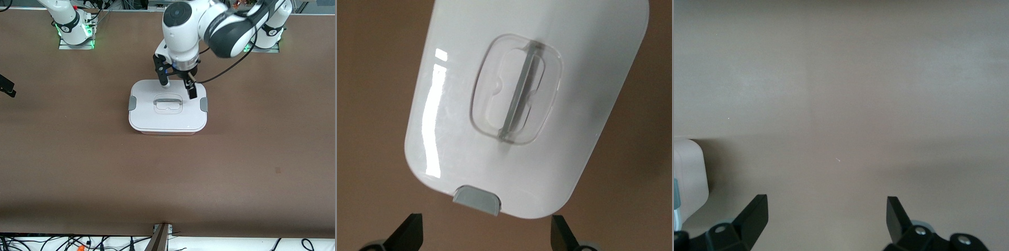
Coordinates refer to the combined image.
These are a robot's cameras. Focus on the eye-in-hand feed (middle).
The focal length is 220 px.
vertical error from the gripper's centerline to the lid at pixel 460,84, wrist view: Up by 11.7 cm
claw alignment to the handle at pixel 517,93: Right by 3.0 cm and up by 10.7 cm
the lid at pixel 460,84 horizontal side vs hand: Left
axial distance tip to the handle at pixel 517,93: 11.1 cm
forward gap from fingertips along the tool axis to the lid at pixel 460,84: 11.3 cm
